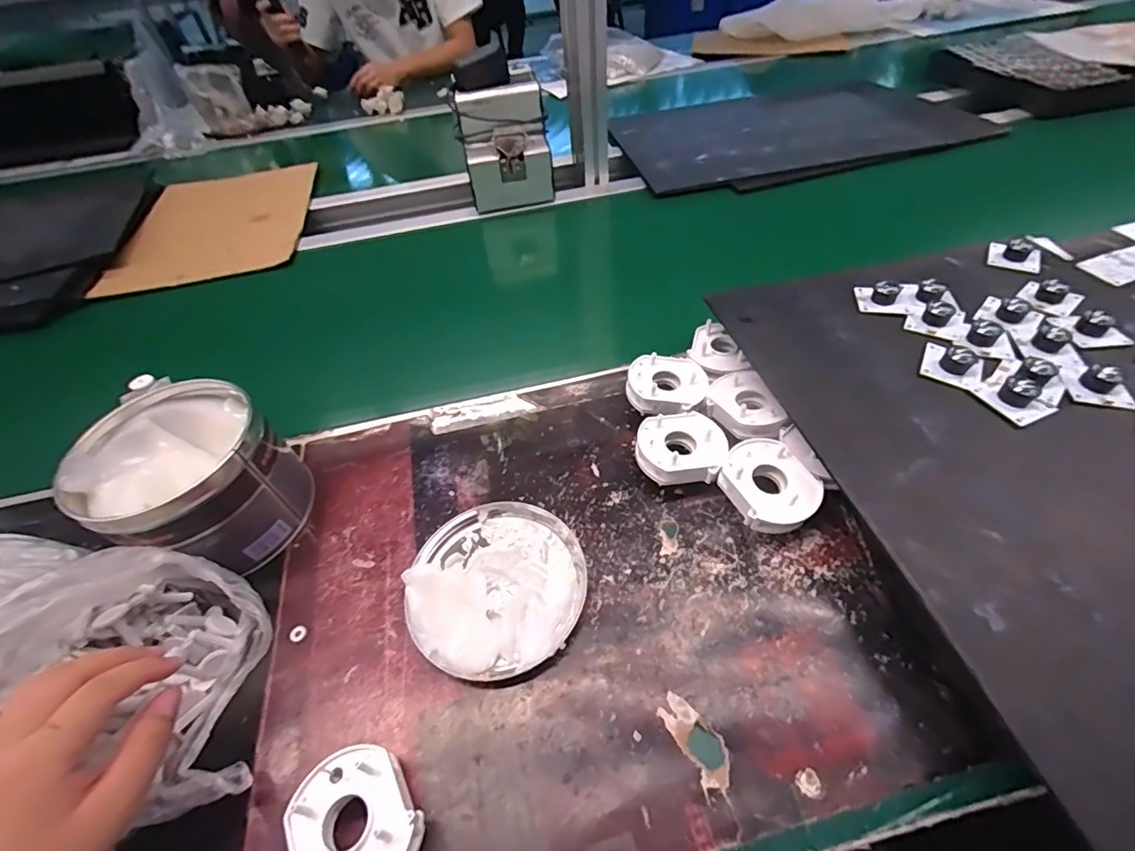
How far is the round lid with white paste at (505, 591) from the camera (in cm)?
36.2
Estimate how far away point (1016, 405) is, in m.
0.365
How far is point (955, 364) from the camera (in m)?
0.394
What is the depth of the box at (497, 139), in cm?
75.4
